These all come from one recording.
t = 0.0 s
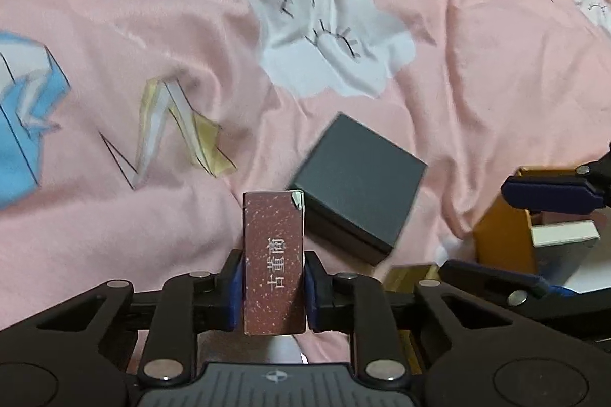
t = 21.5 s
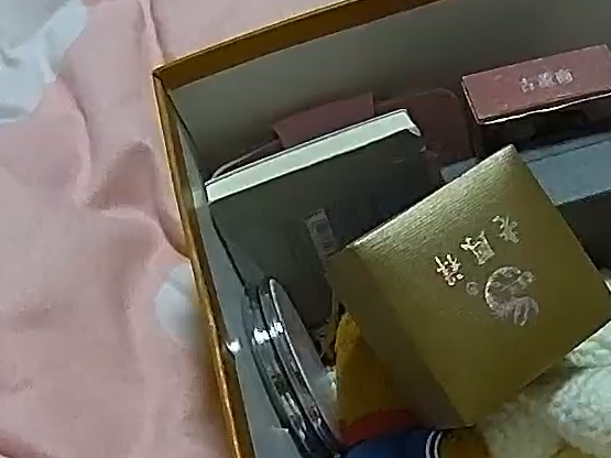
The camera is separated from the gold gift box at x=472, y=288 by 223 mm.
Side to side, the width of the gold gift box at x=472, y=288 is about 65 mm.
